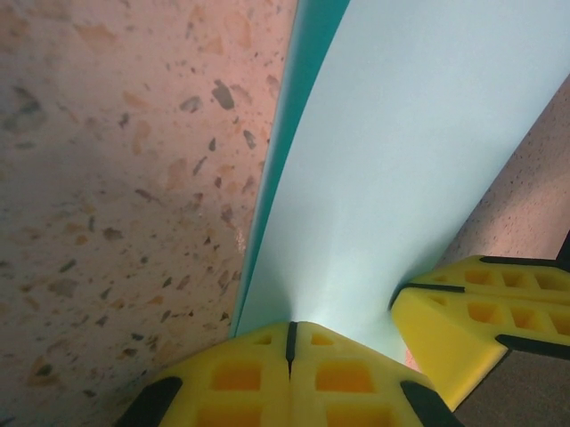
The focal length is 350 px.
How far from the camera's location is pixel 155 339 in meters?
0.065

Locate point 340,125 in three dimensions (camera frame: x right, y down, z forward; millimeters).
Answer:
(12, -19, 76)

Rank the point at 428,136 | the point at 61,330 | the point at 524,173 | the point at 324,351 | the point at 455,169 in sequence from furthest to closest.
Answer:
the point at 524,173
the point at 455,169
the point at 428,136
the point at 324,351
the point at 61,330

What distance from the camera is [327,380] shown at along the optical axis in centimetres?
7.1

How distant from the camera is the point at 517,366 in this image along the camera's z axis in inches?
3.96

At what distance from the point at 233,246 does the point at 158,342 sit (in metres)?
0.023

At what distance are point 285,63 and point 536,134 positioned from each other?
0.630ft

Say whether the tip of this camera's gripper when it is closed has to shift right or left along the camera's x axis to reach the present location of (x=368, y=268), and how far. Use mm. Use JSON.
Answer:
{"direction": "right", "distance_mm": 25}

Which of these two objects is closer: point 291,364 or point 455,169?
point 291,364

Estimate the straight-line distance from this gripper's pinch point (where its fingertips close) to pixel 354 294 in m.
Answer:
0.029

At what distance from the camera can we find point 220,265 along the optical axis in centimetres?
6.9

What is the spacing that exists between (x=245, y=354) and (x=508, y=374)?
3.28 inches

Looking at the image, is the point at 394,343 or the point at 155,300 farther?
the point at 394,343

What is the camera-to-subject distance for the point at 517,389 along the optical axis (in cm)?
10.3

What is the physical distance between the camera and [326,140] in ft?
0.247

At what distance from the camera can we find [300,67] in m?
0.064

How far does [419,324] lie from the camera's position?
0.124m

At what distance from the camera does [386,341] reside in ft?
0.486

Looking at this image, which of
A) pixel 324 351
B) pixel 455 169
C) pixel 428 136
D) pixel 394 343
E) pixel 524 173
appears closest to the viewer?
pixel 324 351

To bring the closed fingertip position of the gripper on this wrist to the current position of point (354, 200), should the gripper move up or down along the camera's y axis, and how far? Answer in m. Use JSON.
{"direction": "up", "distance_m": 0.037}

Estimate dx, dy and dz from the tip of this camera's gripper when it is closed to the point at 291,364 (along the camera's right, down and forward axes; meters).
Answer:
(0.000, -0.004, -0.025)

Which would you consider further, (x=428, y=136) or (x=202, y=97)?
(x=428, y=136)

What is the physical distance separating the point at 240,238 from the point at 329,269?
0.114 feet

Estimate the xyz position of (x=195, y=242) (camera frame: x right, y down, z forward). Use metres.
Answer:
(-0.016, 0.005, 0.063)

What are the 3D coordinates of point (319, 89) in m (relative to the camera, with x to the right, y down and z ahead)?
(0.007, -0.024, 0.068)

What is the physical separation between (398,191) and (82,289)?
8.4cm

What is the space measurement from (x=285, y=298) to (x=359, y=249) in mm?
28
